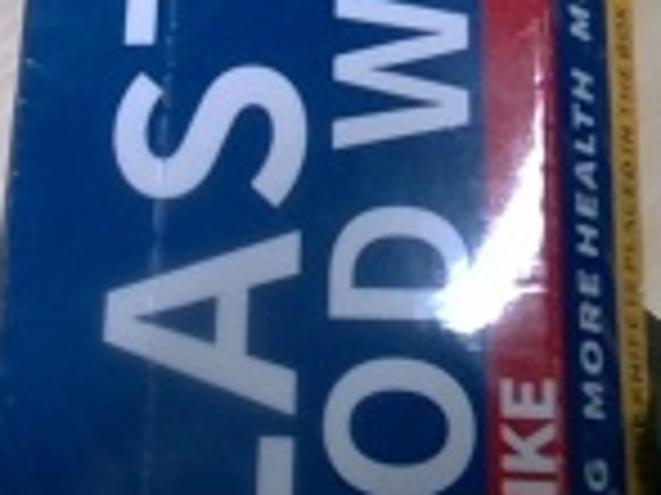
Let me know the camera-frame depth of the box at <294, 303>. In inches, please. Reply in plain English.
It's roughly 2.9 inches from the lens.

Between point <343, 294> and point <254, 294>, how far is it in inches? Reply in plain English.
Looks like 0.3 inches.

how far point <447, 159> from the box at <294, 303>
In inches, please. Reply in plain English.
The distance is about 0.6 inches.

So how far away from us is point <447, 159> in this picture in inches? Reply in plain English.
That's 3.0 inches.

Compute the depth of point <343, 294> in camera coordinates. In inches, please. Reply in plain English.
Around 2.9 inches.

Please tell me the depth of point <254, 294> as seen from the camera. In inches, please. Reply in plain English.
2.9 inches, roughly.

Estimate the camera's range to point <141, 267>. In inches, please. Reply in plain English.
The camera is 2.9 inches from point <141, 267>.

